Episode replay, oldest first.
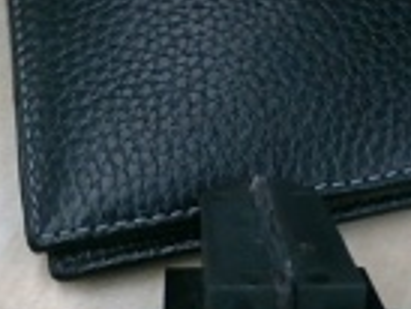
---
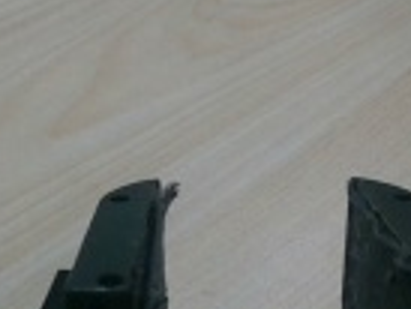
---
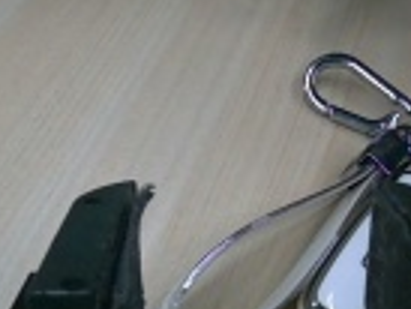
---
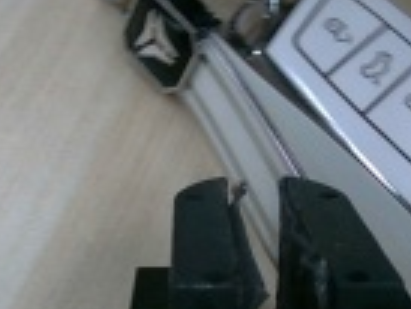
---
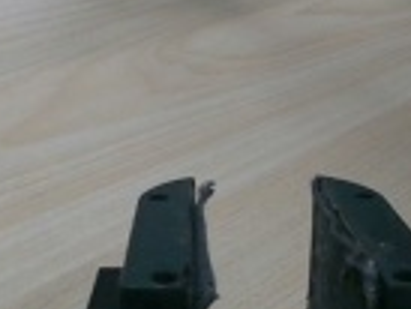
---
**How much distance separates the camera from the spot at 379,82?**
26.3 centimetres

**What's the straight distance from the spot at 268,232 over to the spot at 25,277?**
6.8 centimetres

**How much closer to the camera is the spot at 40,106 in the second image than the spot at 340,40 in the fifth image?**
8.3 centimetres

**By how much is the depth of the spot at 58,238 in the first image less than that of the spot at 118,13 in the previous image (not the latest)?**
3.4 centimetres

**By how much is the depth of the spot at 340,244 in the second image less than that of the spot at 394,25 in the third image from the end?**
7.0 centimetres

